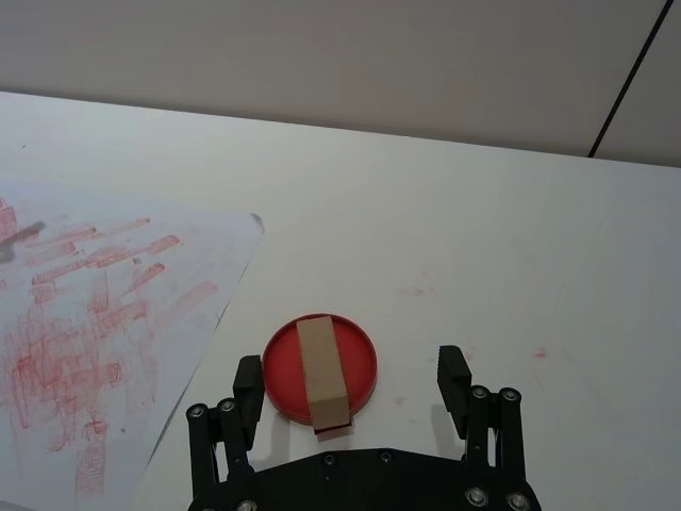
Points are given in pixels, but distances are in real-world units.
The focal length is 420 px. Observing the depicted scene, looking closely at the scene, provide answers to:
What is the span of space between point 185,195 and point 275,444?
20.9 centimetres

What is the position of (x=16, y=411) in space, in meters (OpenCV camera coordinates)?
(-0.182, 0.087, 0.230)

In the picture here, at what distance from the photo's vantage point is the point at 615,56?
33.6cm

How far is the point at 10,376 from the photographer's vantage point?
0.243 m

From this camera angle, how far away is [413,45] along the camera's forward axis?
0.347 m

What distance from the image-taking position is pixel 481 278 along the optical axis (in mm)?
302

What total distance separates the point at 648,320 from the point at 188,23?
42.5 cm

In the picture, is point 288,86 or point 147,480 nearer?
point 147,480

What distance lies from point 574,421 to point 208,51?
0.399m

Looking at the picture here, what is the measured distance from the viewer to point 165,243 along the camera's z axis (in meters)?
0.311

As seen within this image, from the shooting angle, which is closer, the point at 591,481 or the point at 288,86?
the point at 591,481

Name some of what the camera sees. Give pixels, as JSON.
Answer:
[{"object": "stamp", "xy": [322, 372]}]

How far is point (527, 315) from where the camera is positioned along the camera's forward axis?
0.285 metres

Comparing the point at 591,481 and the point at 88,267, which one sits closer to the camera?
the point at 591,481

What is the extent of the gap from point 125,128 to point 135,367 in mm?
252

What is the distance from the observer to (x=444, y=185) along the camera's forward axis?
0.360 metres

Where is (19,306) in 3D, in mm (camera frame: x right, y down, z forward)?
(-212, 33, 272)

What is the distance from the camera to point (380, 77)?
1.212ft
